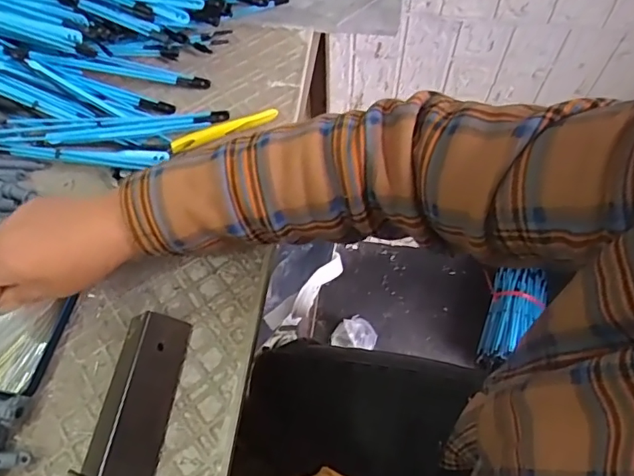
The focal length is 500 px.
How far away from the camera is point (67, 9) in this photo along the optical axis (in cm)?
45.4

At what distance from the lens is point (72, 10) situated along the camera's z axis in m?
0.456

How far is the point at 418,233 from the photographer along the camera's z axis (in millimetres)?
333

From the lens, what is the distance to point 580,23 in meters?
0.695

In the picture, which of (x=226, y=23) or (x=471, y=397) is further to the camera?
(x=226, y=23)

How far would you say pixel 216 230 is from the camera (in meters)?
0.342

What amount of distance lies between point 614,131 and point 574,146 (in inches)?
0.76

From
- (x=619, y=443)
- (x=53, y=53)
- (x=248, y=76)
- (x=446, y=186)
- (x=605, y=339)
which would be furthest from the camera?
(x=248, y=76)

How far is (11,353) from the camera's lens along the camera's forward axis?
1.252 ft

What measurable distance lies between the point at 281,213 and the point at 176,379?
149 mm

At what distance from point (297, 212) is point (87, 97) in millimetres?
274

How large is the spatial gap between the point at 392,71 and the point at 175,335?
61.3 cm

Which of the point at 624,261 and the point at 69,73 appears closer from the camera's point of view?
the point at 624,261

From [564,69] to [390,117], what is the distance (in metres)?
0.577

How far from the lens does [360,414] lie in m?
0.531

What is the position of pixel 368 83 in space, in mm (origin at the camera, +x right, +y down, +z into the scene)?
(90, -268, 865)

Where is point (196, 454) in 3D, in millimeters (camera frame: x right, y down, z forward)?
(-82, 148, 342)

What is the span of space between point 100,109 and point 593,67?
0.696 metres

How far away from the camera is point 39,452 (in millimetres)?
346

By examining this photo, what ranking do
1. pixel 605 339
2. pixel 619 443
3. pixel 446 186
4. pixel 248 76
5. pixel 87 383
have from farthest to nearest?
pixel 248 76 > pixel 87 383 > pixel 446 186 > pixel 605 339 > pixel 619 443

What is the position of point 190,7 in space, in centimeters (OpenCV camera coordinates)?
(-12.4, -22.6, 49.1)

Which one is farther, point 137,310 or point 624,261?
point 137,310

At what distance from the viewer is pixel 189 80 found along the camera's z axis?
0.517 metres
